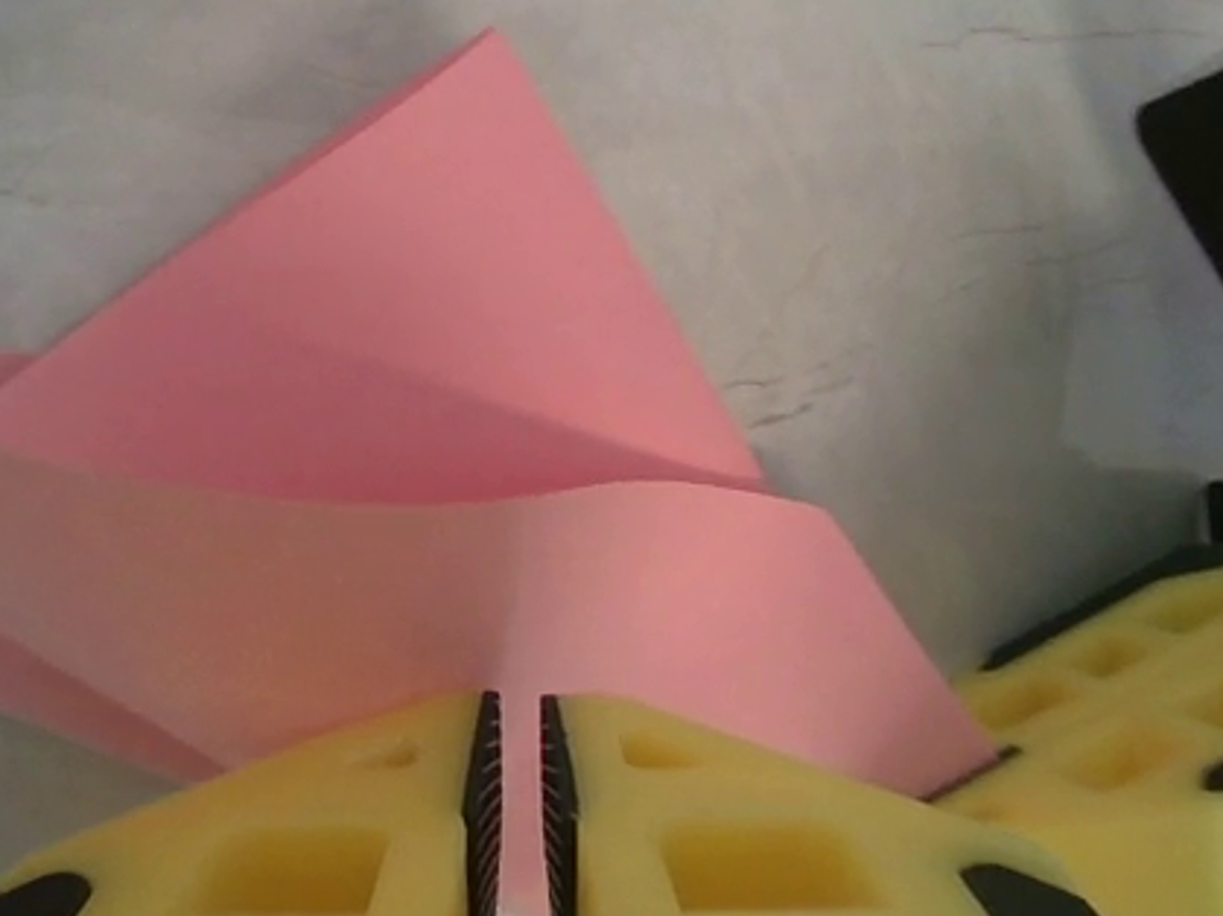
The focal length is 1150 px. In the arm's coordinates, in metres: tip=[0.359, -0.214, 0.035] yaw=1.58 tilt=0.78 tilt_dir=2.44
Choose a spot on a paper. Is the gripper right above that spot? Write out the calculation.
Paper: pixel (413, 491)
Where the gripper would land: (425, 713)
Offset right in the image: about -0.005 m
Offset up in the image: about 0.021 m
Image right, in the arm's axes = (cos(yaw), sin(yaw)) = (cos(1.58), sin(1.58)) = (-0.009, 1.000)
Image up, in the arm's axes = (-sin(yaw), cos(yaw)) = (-1.000, -0.009)
Move = offset right * image right + offset up * image up = -0.005 * (-0.009, 1.000) + 0.021 * (-1.000, -0.009) = (-0.021, -0.005) m
Goal = tip + move = (0.359, -0.214) + (-0.021, -0.005) = (0.338, -0.219) m
Length of the move = sqrt((-0.021)^2 + (-0.005)^2) = 0.022 m
Lined up (within 0.02 m)? 0.022 >= 0.02, so no
